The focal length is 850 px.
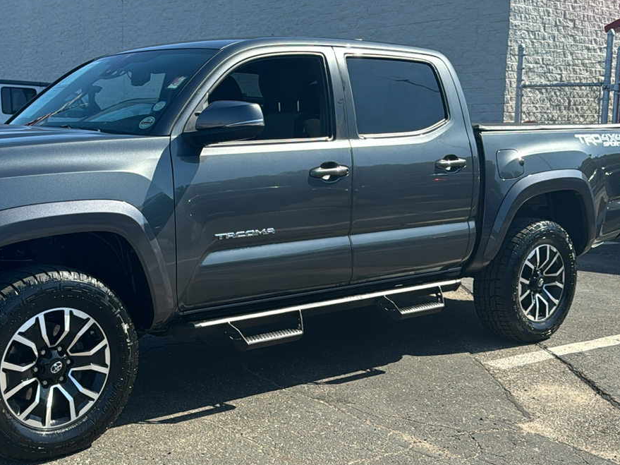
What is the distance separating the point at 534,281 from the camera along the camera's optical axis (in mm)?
6158

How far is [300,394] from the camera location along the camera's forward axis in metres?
4.86

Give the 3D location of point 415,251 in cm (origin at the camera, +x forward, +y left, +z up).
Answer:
(526, -63, -12)

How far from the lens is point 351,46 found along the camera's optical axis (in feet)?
17.1

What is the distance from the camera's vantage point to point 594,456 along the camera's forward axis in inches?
166

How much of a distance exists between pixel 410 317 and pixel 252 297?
3.82 ft

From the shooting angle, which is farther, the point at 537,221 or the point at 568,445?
the point at 537,221

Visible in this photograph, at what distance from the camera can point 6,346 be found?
3.58m

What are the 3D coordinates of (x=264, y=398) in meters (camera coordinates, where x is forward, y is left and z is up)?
(4.78, 0.25, -0.93)

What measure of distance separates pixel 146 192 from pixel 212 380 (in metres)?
1.51

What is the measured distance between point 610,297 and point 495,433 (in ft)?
13.1

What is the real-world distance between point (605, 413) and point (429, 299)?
3.95ft

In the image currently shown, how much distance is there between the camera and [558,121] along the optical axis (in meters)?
13.5

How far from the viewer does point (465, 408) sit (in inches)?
188

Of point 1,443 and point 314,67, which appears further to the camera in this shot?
point 314,67

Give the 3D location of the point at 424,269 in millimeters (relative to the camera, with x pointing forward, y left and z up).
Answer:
(5436, -712, -235)

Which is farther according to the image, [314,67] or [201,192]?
[314,67]

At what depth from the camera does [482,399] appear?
4955mm

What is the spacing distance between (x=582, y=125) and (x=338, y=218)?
2458 mm

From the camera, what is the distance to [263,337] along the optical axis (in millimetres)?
4472

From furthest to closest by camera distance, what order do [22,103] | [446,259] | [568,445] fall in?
1. [22,103]
2. [446,259]
3. [568,445]

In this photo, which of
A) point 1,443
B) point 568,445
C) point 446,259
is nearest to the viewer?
point 1,443

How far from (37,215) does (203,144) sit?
3.16 ft
